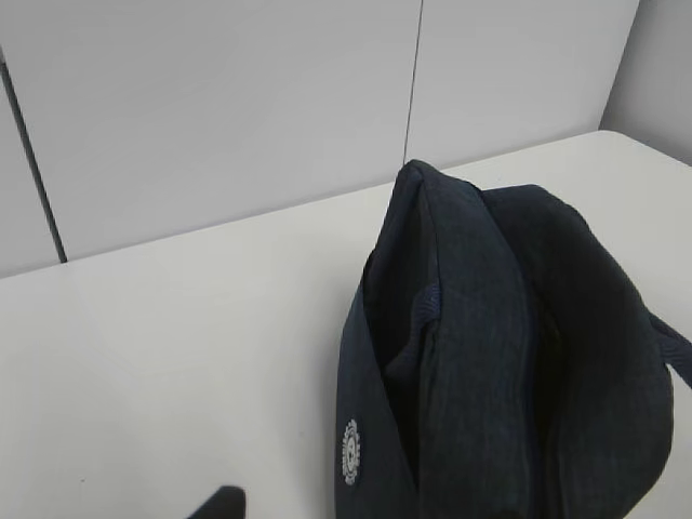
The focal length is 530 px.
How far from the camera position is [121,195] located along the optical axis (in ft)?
1.681

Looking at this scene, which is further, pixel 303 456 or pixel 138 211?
pixel 138 211

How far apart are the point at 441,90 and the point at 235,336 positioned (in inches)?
15.24

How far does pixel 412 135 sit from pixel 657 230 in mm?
290

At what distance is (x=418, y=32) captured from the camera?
1.882 feet

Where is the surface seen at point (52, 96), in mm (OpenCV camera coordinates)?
(-239, -118, 436)

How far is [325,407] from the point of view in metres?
0.389

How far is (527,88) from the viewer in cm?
70.5

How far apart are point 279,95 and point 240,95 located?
41 mm

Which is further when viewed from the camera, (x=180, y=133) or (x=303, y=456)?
(x=180, y=133)

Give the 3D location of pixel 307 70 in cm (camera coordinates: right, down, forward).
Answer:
(-3.9, -17.2, 53.6)

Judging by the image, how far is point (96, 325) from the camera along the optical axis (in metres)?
0.437

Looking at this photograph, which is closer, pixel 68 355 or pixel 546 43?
pixel 68 355

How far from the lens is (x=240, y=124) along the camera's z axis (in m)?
0.533

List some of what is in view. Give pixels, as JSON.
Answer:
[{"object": "bag", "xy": [487, 357]}]

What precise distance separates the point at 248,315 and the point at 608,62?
63.2 cm

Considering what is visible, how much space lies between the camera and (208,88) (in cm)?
49.6

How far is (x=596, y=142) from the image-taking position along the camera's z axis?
28.85 inches
